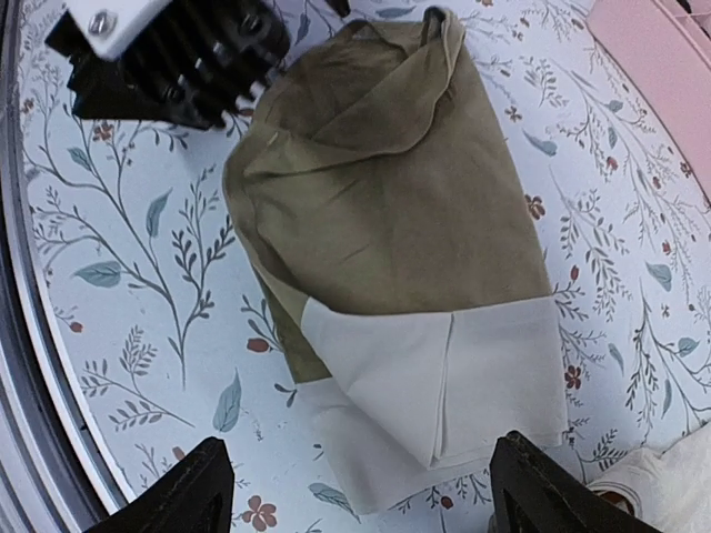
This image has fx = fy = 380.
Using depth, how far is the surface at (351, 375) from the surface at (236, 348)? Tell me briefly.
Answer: Around 0.057 m, point to point.
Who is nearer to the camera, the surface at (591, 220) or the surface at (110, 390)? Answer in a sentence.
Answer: The closer one is the surface at (110, 390).
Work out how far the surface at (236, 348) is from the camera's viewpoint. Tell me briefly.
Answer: Roughly 0.173 m.
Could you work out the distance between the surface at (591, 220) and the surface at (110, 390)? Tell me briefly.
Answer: Roughly 0.301 m.
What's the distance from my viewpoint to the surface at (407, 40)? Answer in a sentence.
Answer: The depth is 0.223 m.
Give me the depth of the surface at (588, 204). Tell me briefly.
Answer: Maybe 0.218 m.
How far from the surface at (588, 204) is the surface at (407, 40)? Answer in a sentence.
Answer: My estimate is 0.163 m.
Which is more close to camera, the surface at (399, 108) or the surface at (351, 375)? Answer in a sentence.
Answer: The surface at (351, 375) is closer to the camera.
